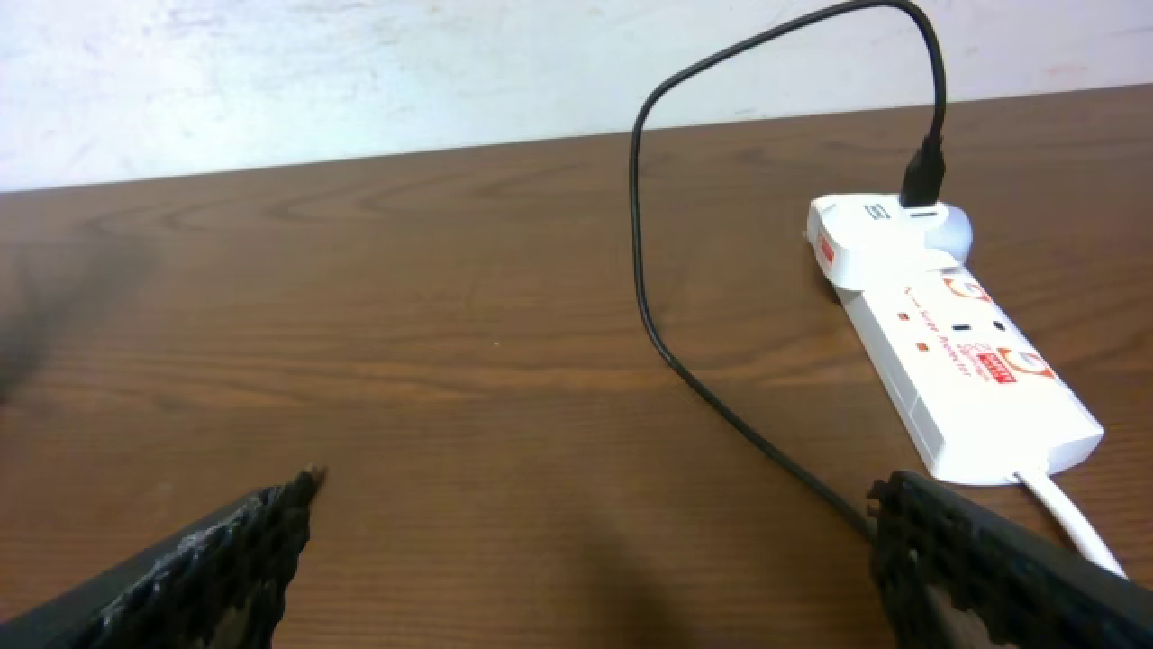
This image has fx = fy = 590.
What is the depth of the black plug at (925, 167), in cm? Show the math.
Physical span ≈ 3.3 cm
Edges: (916, 205), (933, 137)
Span in the image = √((933 − 916)² + (205 − 137)²) = 70 px
Depth = focal length × physical span / span in the image = 590 × 3.3 / 70 = 27.8 cm
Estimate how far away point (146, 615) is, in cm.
6.5
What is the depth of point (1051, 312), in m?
0.309
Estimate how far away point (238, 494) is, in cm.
28.1
